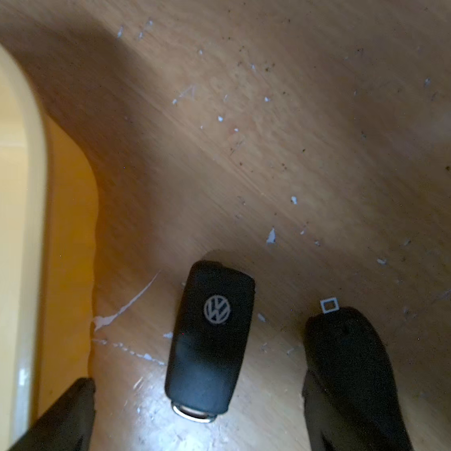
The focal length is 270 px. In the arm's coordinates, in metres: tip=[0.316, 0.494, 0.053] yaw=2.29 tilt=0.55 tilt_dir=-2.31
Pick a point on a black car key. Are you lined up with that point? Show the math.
Black car key: at (214, 331)
Going straight down, the gripper lands at: (198, 364)
Gap right in the picture ≈ 0.008 m
Gap up in the picture ≈ 0.013 m
Picture right, in the arm's axes = (cos(yaw), sin(yaw)) = (cos(2.29), sin(2.29)) = (-0.659, 0.752)
Picture up, in the arm's axes = (-sin(yaw), cos(yaw)) = (-0.752, -0.659)
Move = gap right * picture right + gap up * picture up = 0.008 * (-0.659, 0.752) + 0.013 * (-0.752, -0.659) = (-0.015, -0.003) m
New position = tip + move = (0.316, 0.494) + (-0.015, -0.003) = (0.301, 0.491) m
Length of the move = sqrt((-0.015)^2 + (-0.003)^2) = 0.015 m
Lined up (within 0.02 m)? 0.015 < 0.02, so yes
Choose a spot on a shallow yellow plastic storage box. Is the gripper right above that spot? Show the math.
Shallow yellow plastic storage box: at (34, 166)
Going straight down, the gripper lands at: (198, 364)
Gap right in the picture ≈ -0.047 m
Gap up in the picture ≈ 0.069 m
Picture right, in the arm's axes = (cos(yaw), sin(yaw)) = (cos(2.29), sin(2.29)) = (-0.659, 0.752)
Picture up, in the arm's axes = (-sin(yaw), cos(yaw)) = (-0.752, -0.659)
Move = gap right * picture right + gap up * picture up = -0.047 * (-0.659, 0.752) + 0.069 * (-0.752, -0.659) = (-0.021, -0.081) m
New position = tip + move = (0.316, 0.494) + (-0.021, -0.081) = (0.295, 0.413) m
Length of the move = sqrt((-0.021)^2 + (-0.081)^2) = 0.084 m
Lined up (within 0.02 m)? 0.084 >= 0.02, so no
